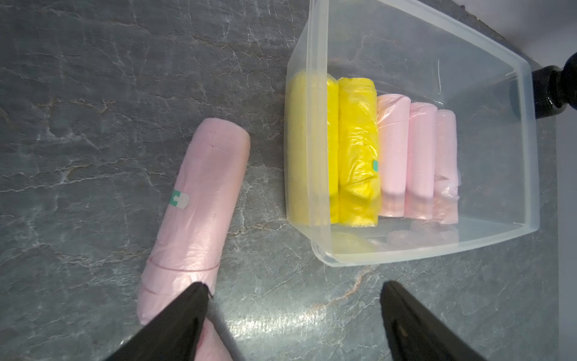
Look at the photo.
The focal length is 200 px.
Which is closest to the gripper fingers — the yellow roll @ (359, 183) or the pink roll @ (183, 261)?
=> It would be the pink roll.
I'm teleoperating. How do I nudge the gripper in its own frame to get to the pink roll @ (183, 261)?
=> You'd move 7.3 cm to the left, 2.2 cm down and 3.7 cm forward.
